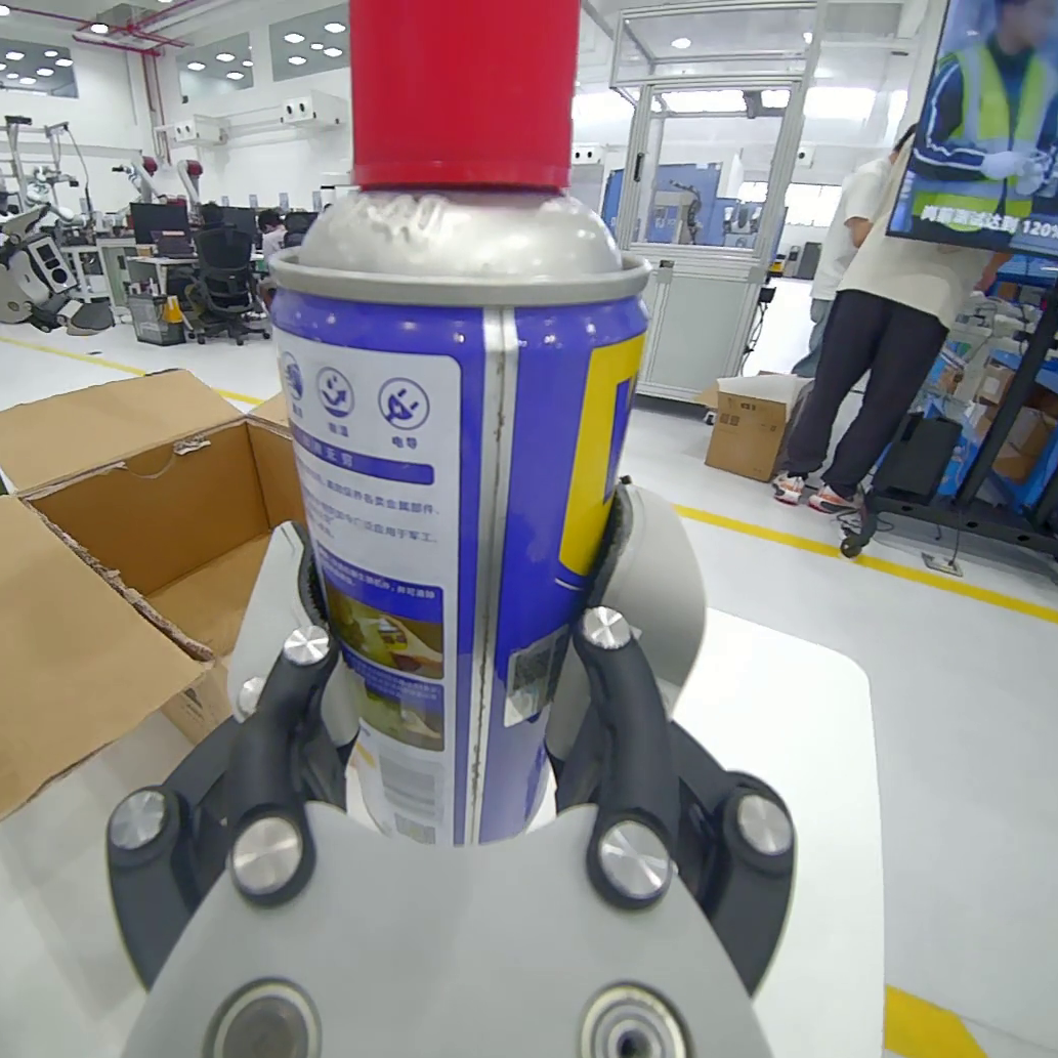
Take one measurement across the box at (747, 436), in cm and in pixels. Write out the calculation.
Actual span ~ 46.0 cm
Edge pixels: (736, 474), (766, 375)
Span in the image = sqrt((766 - 736)**2 + (474 - 375)**2) = 103 px
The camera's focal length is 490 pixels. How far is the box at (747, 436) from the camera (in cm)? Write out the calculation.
Depth = focal length * actual span / span in the image = 490 * 46.0 / 103 = 218.8 cm
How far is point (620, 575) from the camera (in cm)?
8.8
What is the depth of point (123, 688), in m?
0.242
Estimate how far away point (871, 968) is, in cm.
26.5
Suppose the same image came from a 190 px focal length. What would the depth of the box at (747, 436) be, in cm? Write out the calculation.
Depth = focal length * actual span / span in the image = 190 * 46.0 / 103 = 84.9 cm
